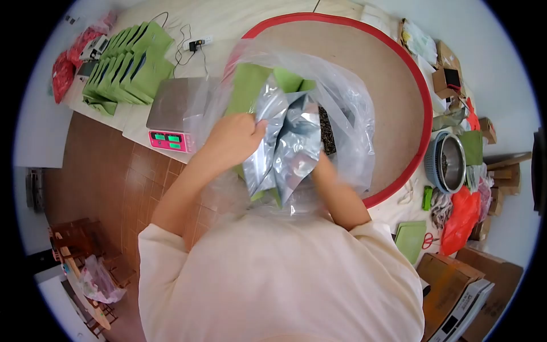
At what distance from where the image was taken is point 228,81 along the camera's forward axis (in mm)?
361

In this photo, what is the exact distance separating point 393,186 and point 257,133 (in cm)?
59.0

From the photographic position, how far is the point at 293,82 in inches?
8.83

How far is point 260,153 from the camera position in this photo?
29.2 centimetres

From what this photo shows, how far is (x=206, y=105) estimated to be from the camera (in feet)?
1.178

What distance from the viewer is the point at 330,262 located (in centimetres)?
20.0

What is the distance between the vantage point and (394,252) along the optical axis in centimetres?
20.4

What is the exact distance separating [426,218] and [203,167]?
100.6cm

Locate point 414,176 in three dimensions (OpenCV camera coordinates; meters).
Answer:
(0.646, 0.020, 0.658)

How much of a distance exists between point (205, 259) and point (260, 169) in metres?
0.166

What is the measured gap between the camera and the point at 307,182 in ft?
1.279

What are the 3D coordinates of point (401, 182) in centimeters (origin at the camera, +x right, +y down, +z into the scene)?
(48.0, 4.1, 57.0)

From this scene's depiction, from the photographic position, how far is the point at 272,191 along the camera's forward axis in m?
0.288

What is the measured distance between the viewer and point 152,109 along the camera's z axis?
0.539 m

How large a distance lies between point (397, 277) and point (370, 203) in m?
0.473

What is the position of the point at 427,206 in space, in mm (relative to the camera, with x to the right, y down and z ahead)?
(752, 176, 643)

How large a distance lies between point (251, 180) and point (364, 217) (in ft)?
0.737
